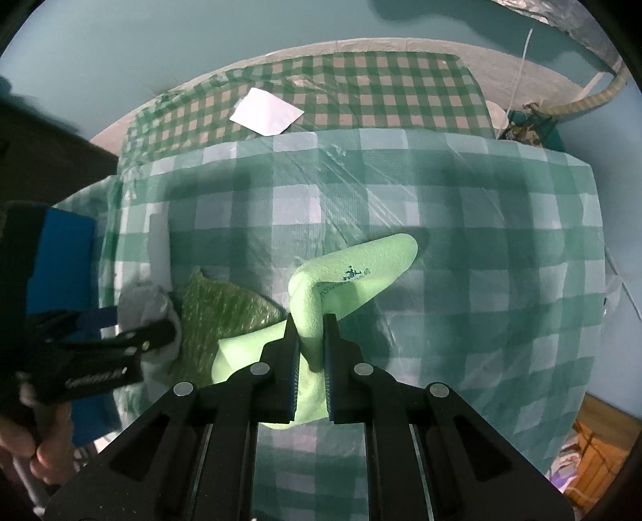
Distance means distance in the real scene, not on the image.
The point at <177, 364> and the point at <254, 229> are 5 inches apart.
The camera sees the point at <276, 250> at a depth of 7 inches.
Depth comparison of the point at <177, 364> and the point at <114, 158>: the farther is the point at <114, 158>.
The distance from the camera to the point at <311, 148> is 7 inches.
Along the camera's viewing axis, the point at <352, 214> is 6 inches out.
